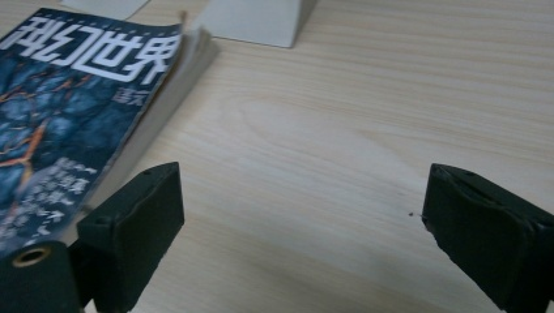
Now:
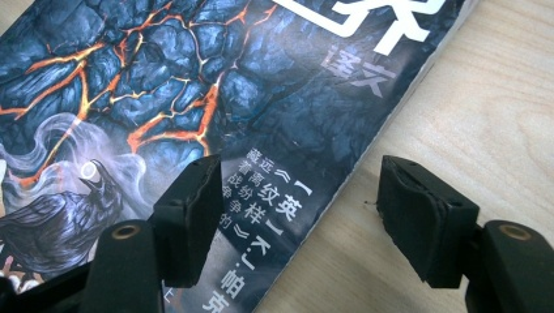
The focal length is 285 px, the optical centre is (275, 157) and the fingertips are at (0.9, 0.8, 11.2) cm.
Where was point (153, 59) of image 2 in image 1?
out of view
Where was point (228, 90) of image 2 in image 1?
[49, 127]
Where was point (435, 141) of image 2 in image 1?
[191, 129]
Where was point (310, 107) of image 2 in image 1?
[103, 123]
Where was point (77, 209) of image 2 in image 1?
out of view
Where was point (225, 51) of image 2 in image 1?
[52, 105]
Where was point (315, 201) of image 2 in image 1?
[96, 176]
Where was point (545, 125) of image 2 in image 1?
[254, 105]
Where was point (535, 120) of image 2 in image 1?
[248, 104]
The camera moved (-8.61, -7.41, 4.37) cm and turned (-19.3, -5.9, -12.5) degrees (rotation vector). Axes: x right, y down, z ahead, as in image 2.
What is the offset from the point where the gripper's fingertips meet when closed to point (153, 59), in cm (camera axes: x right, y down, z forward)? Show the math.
In image 1: out of view, so can't triangulate
Depth by eye ≈ 12.9 cm
Right of the camera = (x - centre x) × depth / focal length = (153 - 275) × 12.9 / 285 = -5.5 cm
Down from the camera = (y - centre y) × depth / focal length = (59 - 157) × 12.9 / 285 = -4.4 cm
From the fingertips = (right, down, depth) - fingertips = (-5.5, -4.4, 12.9) - (0.9, 0.8, 11.2) = (-6.4, -5.2, 1.7) cm
Between the fingers? no
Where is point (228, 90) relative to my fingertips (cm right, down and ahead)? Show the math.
In image 1: (49, 127)
Lens distortion: small
Without the rotation = (49, 127) rotated by (19.3, 5.9, 12.5) degrees = (92, -21)
Parallax in x = 92 - 228 = -136 px
Pixels from centre = 92 - 275 = -183 px
Depth = (focal length × move right - pixels from centre × move ahead) / parallax = (285 × (-8.61) - (-183) × 4.37) / (-136) = (-2453.85 - (-799.71)) / (-136) = -1654.14 / (-136) = 12.2 cm
Right of the camera = (x - centre x) × depth / focal length = (228 - 275) × 12.2 / 285 = -2.0 cm
Down from the camera = (y - centre y) × depth / focal length = (90 - 157) × 12.2 / 285 = -2.9 cm
From the fingertips = (right, down, depth) - fingertips = (-2.0, -2.9, 12.2) - (0.9, 0.8, 11.2) = (-2.9, -3.7, 1.0) cm
Between the fingers? no
